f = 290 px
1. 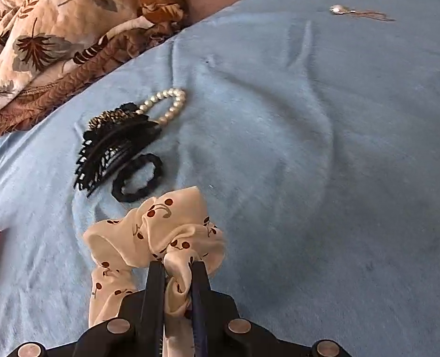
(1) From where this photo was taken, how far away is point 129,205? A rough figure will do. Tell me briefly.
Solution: Close to 25 cm.
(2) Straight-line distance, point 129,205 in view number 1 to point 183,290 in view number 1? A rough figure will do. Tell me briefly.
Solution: Roughly 16 cm.
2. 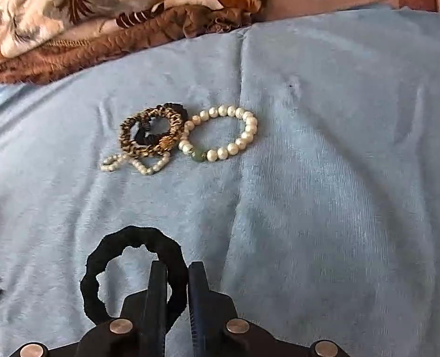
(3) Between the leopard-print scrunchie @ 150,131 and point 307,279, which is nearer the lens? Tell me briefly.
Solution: Looks like point 307,279.
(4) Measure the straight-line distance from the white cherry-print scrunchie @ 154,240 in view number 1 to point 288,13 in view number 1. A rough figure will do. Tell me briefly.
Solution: 37 cm
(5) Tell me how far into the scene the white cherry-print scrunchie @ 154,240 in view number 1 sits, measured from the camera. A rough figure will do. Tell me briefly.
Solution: About 12 cm.
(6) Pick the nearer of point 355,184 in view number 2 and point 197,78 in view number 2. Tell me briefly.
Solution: Looks like point 355,184 in view number 2.
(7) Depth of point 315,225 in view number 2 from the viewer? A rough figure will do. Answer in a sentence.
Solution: Its depth is about 18 cm.
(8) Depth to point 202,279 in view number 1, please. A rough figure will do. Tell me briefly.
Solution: Looks like 10 cm.
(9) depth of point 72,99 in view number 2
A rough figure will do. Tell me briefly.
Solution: Roughly 40 cm.
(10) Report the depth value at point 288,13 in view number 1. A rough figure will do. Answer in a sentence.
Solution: It's about 35 cm away.
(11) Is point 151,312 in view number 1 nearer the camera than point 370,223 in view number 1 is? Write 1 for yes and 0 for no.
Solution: 1
